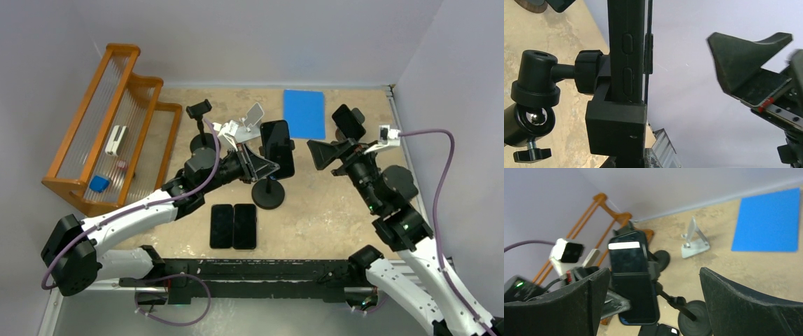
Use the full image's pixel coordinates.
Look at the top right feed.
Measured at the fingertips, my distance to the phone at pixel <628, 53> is 8.0 centimeters.
